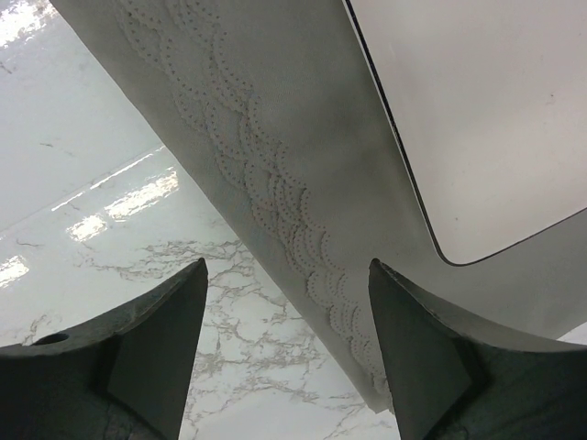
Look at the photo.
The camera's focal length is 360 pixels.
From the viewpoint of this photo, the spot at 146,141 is 19.3 centimetres away.
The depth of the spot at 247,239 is 21.3 centimetres.
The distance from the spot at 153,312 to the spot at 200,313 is 4.5 centimetres.
